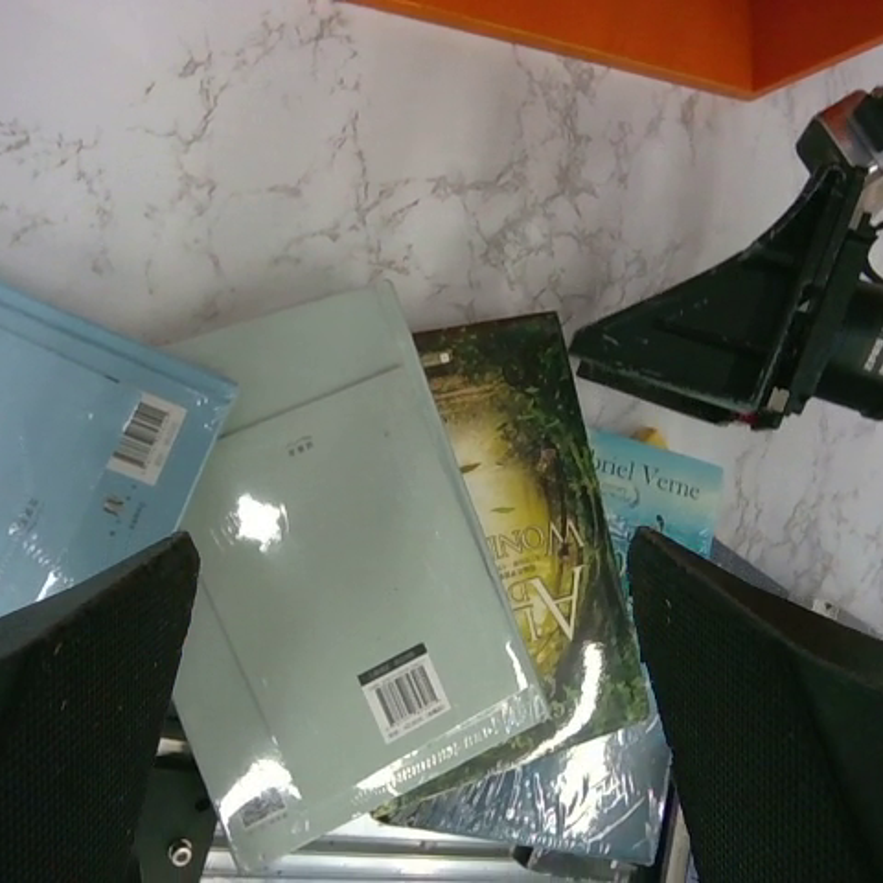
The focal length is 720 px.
Tell me how far the end effector's fingertips are from the light blue book located at 10,446.
a) 19.0cm
b) 41.2cm
=> a)
